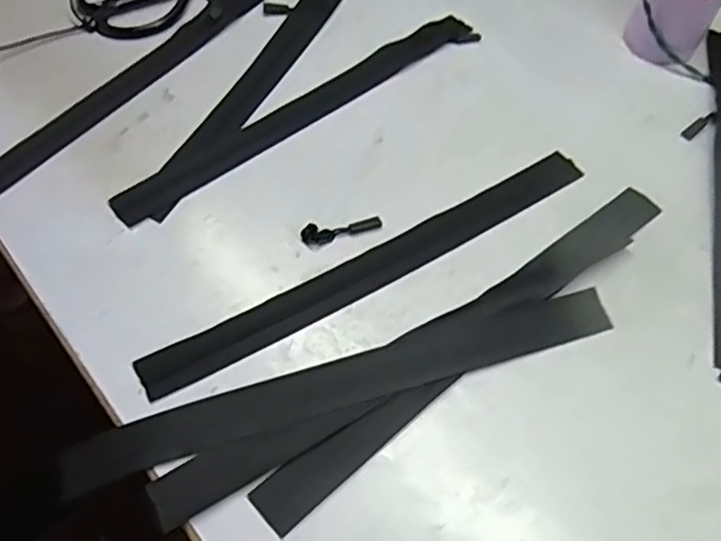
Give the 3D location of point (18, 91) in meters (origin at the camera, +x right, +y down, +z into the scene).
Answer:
(-0.295, -0.154, 0.546)

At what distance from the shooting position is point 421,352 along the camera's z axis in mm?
411

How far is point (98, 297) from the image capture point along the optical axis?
426 millimetres

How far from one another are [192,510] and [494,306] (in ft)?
0.75

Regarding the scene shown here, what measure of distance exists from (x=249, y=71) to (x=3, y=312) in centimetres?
43.5

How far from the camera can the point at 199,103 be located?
1.711 ft

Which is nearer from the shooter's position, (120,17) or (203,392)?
(203,392)

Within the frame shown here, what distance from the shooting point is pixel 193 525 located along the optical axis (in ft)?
1.15

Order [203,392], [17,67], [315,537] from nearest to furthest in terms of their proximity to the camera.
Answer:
[315,537], [203,392], [17,67]

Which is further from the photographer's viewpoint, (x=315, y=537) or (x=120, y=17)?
(x=120, y=17)

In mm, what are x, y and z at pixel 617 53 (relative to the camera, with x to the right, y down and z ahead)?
(234, -198, 585)

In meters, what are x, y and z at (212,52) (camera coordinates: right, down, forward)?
(-0.129, -0.191, 0.556)

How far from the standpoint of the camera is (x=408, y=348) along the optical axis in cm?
41.2

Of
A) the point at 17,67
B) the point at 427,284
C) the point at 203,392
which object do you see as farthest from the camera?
the point at 17,67

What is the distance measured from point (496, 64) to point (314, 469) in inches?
15.27

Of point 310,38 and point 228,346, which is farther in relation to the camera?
point 310,38

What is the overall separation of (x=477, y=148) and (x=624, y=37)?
20.0 cm

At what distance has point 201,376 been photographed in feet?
1.31

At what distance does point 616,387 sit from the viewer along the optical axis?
0.41m

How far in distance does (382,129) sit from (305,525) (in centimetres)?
30.6

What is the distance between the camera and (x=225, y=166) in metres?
0.49

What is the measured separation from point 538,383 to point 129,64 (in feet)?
1.38

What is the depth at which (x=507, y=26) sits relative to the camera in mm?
602
